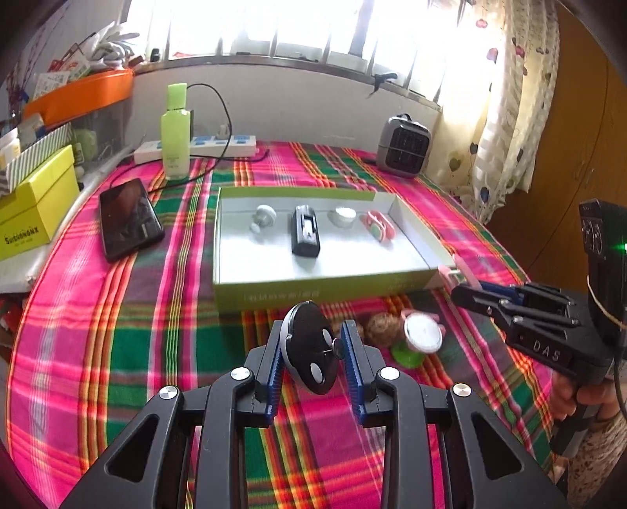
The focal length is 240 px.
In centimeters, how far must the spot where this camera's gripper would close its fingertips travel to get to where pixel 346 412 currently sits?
7.1

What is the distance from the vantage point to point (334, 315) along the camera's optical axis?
20.2 centimetres

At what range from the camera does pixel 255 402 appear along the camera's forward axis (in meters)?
0.068

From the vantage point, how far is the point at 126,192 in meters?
0.252

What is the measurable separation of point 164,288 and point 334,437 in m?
0.181

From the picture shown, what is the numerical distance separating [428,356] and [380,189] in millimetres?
322

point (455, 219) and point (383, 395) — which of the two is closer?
point (383, 395)

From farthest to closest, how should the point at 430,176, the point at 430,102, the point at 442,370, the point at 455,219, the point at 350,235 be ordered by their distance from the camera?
the point at 430,176 > the point at 430,102 > the point at 455,219 > the point at 350,235 > the point at 442,370

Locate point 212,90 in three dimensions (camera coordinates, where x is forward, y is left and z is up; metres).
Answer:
(0.451, 0.253, 0.443)

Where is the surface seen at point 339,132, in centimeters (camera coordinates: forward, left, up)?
(63.1, -7.6, 39.3)

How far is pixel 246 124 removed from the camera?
54.3 centimetres

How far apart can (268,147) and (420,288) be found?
0.437 m

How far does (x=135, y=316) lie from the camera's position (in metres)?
0.158

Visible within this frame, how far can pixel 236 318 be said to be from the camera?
181mm

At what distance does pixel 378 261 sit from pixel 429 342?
0.122 meters

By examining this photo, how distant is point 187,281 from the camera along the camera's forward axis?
0.195 meters

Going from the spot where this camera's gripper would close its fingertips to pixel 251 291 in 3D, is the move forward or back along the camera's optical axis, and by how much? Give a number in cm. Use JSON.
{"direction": "forward", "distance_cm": 3.9}

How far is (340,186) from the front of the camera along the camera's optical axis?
38.4 cm

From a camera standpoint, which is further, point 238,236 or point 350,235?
point 350,235

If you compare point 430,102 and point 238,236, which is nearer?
point 238,236

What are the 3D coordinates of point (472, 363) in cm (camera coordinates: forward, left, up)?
(18.5, -15.5, -9.5)

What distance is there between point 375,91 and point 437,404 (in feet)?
2.470

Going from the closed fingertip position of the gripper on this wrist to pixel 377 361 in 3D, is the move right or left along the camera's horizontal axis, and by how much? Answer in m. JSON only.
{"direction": "right", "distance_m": 0.025}

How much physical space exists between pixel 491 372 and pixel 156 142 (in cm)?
66.4

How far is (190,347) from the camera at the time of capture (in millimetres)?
155

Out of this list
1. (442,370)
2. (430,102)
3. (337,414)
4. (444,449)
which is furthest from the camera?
(430,102)

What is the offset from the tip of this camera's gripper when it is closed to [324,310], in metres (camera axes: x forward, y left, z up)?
(0.072, -0.010, -0.003)
